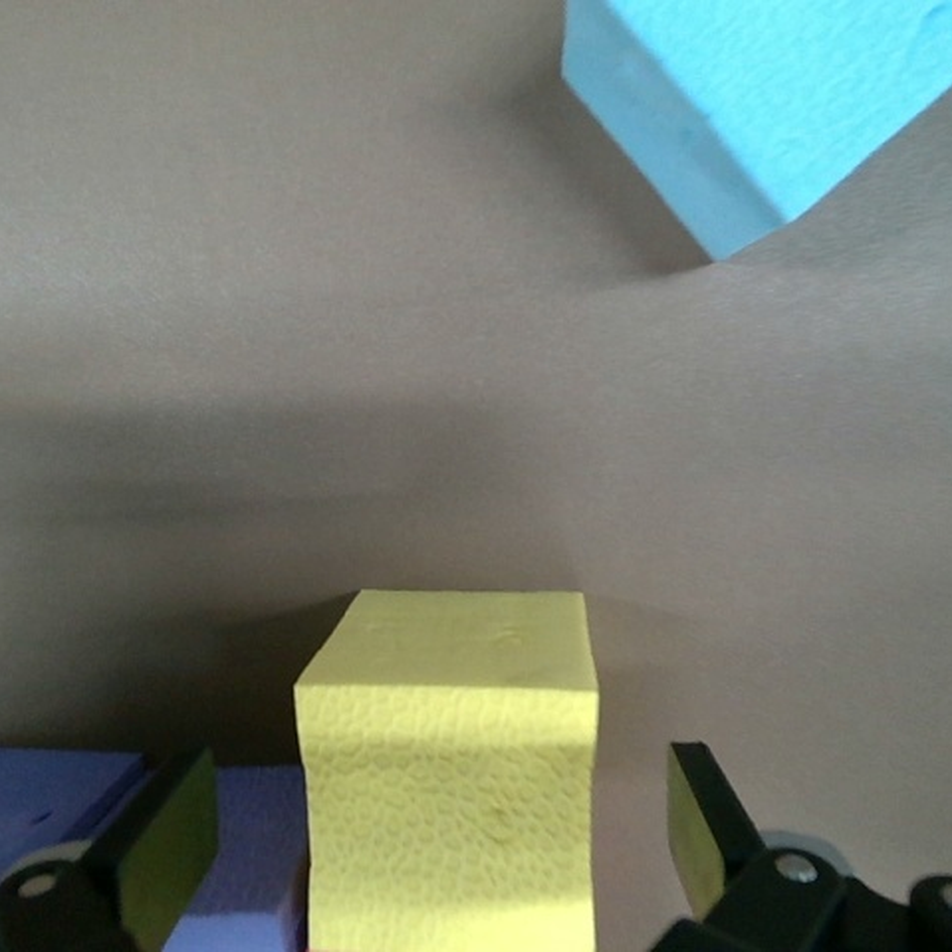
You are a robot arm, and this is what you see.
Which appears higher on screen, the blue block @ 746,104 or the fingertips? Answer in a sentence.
The blue block @ 746,104 is higher in the camera image.

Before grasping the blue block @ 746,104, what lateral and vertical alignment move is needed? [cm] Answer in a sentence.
Shift 5.3 cm to the right and 12.6 cm up.

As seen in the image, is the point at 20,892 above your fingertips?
No.

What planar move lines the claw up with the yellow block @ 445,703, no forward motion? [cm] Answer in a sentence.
0.2 cm to the right and 2.0 cm up should do it.

